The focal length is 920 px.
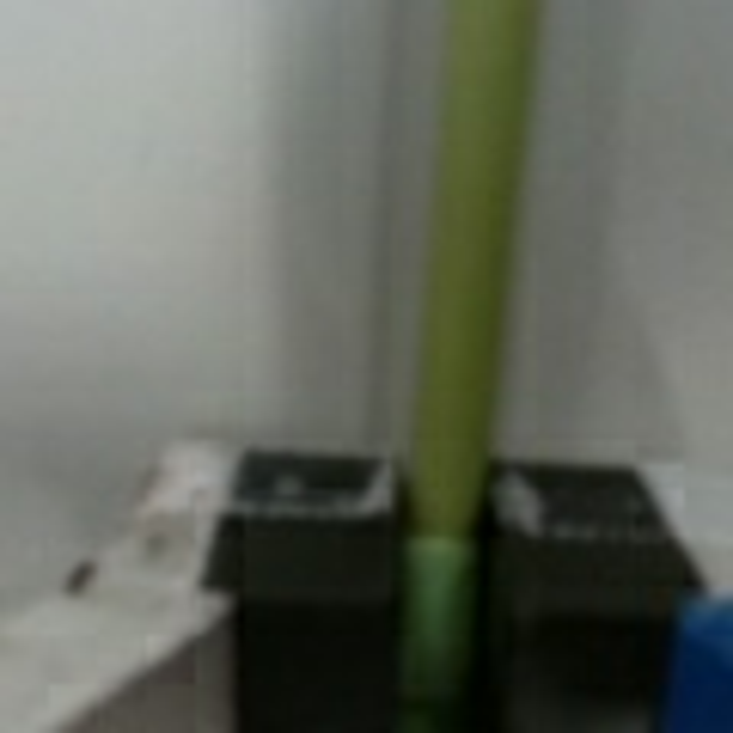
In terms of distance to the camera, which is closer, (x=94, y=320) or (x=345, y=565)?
(x=345, y=565)

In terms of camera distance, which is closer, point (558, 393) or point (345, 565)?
point (345, 565)

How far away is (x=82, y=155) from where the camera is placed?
0.094 m

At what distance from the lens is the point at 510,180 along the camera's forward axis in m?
0.062

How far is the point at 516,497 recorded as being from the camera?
0.068 meters

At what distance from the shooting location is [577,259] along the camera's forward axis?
0.323 feet

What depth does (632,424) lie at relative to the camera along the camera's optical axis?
10.1cm

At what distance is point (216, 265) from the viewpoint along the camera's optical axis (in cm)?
9.6

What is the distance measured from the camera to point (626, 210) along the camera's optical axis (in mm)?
98

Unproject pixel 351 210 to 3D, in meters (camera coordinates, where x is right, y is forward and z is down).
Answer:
(-0.005, 0.096, -0.019)

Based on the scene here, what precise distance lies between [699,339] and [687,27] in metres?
0.032

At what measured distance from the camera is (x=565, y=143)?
3.83 inches

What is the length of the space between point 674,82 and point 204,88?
0.048m

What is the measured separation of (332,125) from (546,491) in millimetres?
47

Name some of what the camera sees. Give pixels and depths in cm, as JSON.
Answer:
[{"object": "green stem", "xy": [467, 277], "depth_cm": 6.4}]

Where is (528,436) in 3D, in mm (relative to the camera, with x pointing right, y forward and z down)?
(15, 103, 5)
